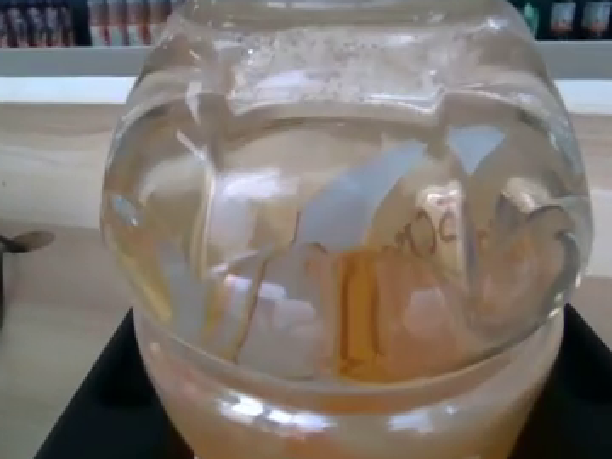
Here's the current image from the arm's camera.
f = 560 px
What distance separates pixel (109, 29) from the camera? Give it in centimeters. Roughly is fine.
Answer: 195 cm.
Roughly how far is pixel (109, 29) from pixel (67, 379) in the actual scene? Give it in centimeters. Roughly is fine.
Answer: 184 cm.
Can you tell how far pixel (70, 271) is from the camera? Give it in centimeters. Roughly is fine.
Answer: 51 cm.
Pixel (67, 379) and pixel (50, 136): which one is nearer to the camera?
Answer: Pixel (67, 379).
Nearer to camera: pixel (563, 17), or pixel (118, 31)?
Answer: Pixel (563, 17).
